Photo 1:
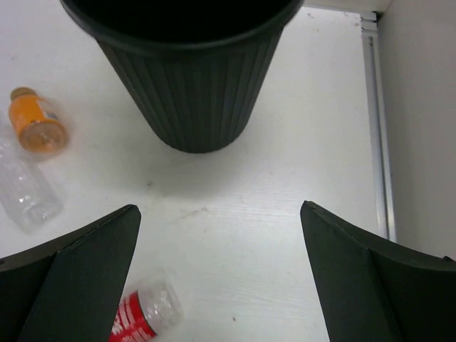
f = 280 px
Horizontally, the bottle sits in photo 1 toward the left.
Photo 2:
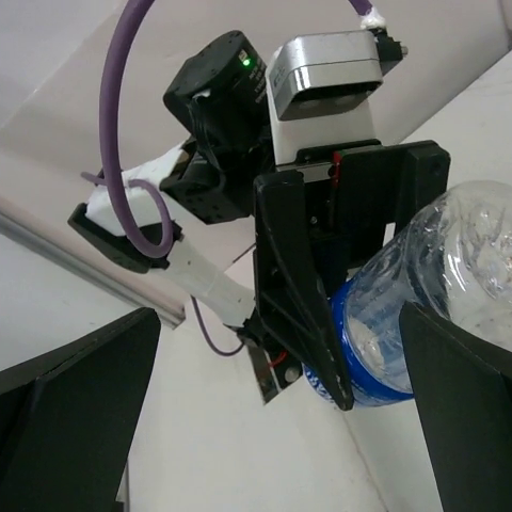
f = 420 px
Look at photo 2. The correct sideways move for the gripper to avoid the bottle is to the left.
